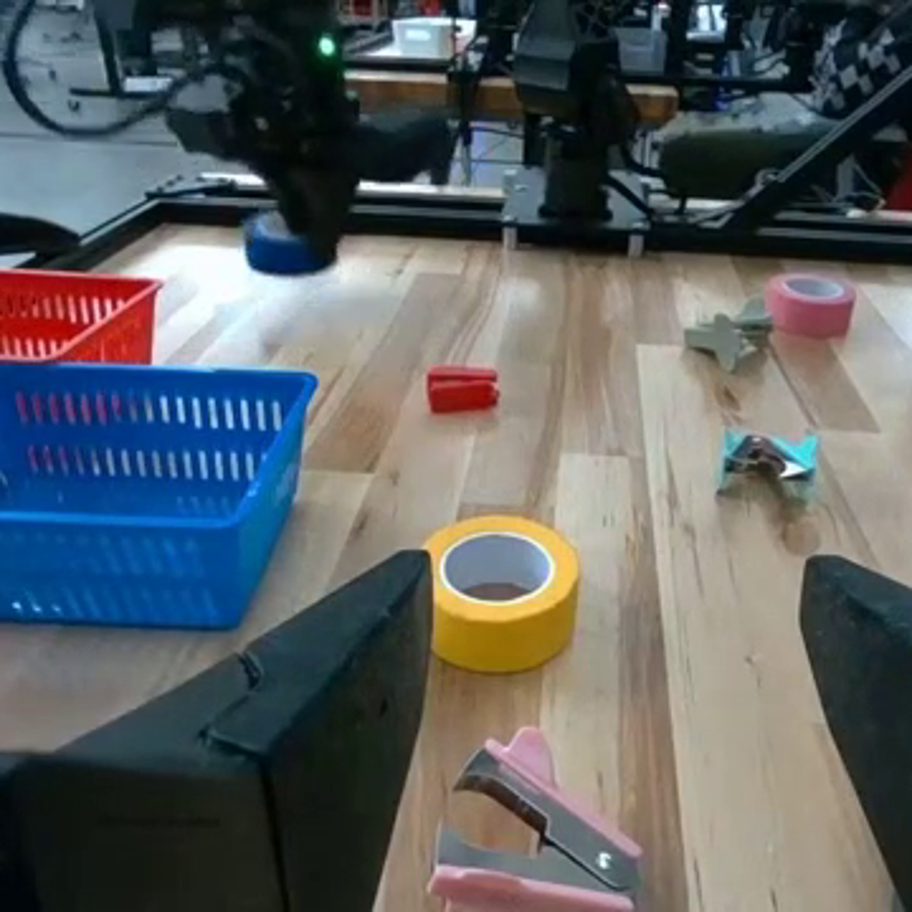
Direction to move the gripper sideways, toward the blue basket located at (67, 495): left.
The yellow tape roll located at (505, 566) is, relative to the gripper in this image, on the left.
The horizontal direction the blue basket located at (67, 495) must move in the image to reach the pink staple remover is right.
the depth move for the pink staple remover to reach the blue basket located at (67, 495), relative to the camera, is farther
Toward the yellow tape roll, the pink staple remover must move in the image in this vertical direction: up.
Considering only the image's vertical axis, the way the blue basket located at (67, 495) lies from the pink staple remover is up.
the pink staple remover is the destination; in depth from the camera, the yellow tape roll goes closer
